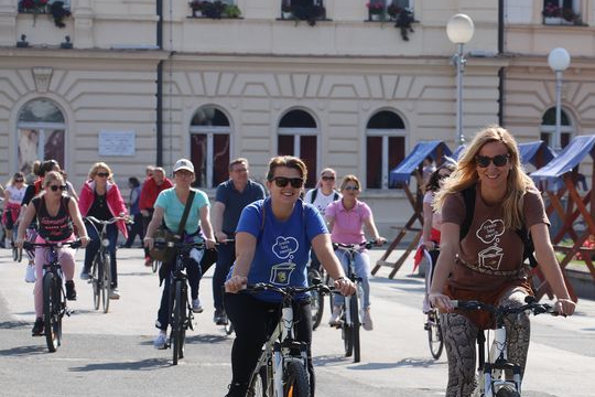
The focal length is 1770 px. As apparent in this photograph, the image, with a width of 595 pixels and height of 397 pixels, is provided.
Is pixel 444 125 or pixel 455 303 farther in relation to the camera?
pixel 444 125

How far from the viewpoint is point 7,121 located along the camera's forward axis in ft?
136

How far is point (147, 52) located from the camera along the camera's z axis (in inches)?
1628

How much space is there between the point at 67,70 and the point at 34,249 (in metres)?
24.7

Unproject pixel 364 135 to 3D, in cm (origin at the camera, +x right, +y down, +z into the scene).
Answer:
(160, -152, 4259)

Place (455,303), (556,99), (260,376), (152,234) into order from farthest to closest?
(556,99) > (152,234) > (260,376) > (455,303)

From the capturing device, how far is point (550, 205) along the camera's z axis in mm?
25799

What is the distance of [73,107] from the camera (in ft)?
137

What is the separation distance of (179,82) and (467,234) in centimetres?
3453

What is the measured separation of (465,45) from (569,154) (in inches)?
743

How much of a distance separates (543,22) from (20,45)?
12.6 m

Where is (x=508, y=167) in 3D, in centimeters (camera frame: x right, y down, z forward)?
(92, -14, 769)

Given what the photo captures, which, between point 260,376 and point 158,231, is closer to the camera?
point 260,376

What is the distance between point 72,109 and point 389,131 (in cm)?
757

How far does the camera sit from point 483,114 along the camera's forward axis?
42.5 meters

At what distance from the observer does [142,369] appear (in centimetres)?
1444

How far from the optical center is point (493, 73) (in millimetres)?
42507

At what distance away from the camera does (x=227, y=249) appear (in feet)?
54.9

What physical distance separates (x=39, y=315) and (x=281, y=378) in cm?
843

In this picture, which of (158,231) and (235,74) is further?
(235,74)

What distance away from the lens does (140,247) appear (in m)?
40.5

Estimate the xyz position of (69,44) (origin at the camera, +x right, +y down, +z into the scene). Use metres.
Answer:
(-5.26, -3.55, 41.31)

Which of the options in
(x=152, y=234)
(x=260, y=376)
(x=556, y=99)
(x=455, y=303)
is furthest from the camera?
(x=556, y=99)
